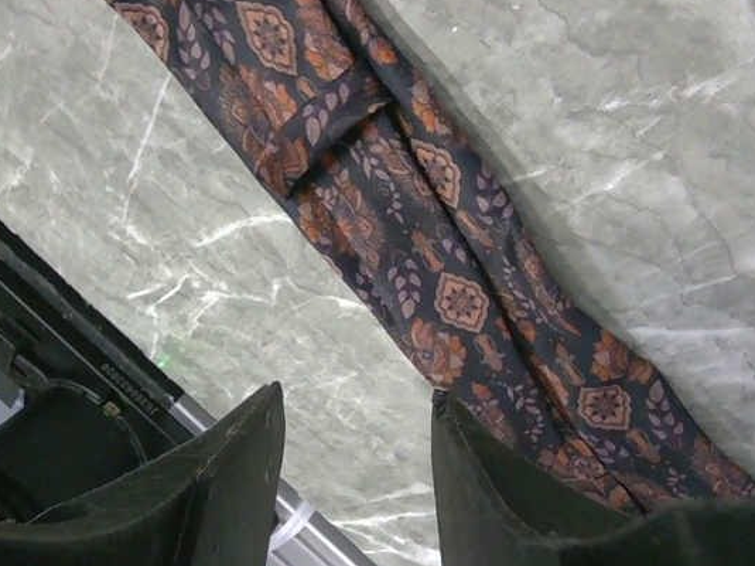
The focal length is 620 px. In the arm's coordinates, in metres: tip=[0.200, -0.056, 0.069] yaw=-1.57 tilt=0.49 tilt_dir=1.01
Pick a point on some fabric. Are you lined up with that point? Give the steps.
Fabric: pixel (318, 102)
Spot straight below the gripper: (428, 300)
Error right in the image ≈ -0.030 m
Error up in the image ≈ 0.057 m
Image right, in the arm's axes = (cos(yaw), sin(yaw)) = (cos(-1.57), sin(-1.57)) = (0.001, -1.000)
Image up, in the arm's axes = (-sin(yaw), cos(yaw)) = (1.000, 0.001)
Move = error right * image right + error up * image up = -0.030 * (0.001, -1.000) + 0.057 * (1.000, 0.001) = (0.057, 0.030) m
Goal = tip + move = (0.200, -0.056) + (0.057, 0.030) = (0.257, -0.026) m
Distance to move = sqrt(0.057^2 + 0.030^2) = 0.064 m
Lined up (within 0.02 m)? 0.064 >= 0.02, so no
